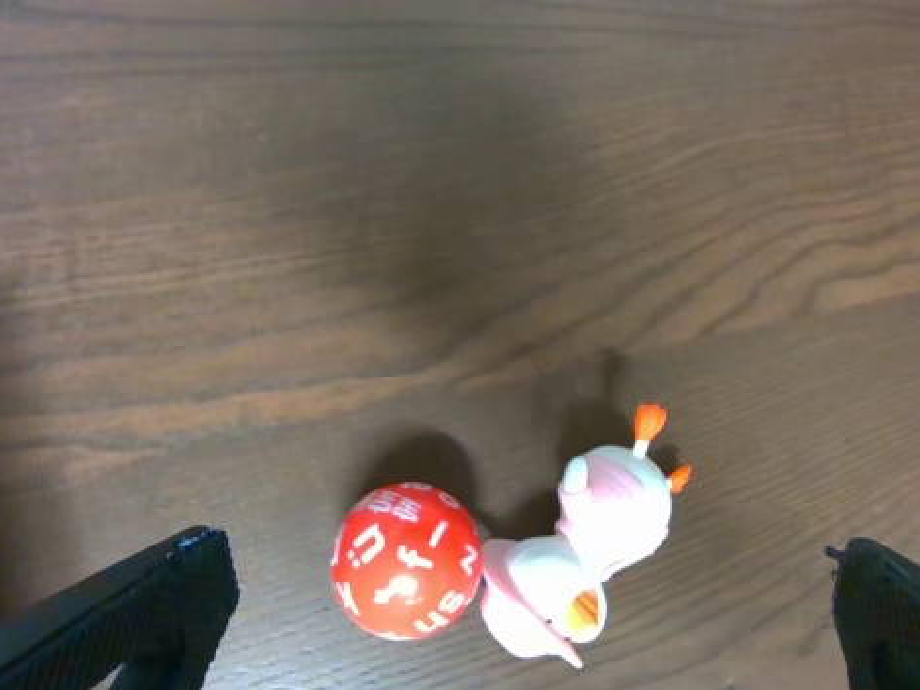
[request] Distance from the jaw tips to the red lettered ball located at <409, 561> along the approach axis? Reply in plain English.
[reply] Measured along the approach axis, the fingertips are short of the red lettered ball located at <409, 561> by 11.9 centimeters.
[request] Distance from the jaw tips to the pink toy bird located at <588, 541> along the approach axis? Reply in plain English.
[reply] Measured along the approach axis, the fingertips are short of the pink toy bird located at <588, 541> by 15.0 centimeters.
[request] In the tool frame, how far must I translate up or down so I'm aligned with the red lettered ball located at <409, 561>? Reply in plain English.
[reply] In the gripper frame, the vertical correction needed to align with the red lettered ball located at <409, 561> is 10.5 centimeters down.
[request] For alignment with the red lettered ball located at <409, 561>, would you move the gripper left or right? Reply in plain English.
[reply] With the gripper as reference, the red lettered ball located at <409, 561> sits to the left.
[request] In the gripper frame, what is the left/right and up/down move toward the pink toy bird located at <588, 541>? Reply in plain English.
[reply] To center the pink toy bird located at <588, 541> on the tool axis, the gripper moves 2.7 centimeters right and 12.3 centimeters down.
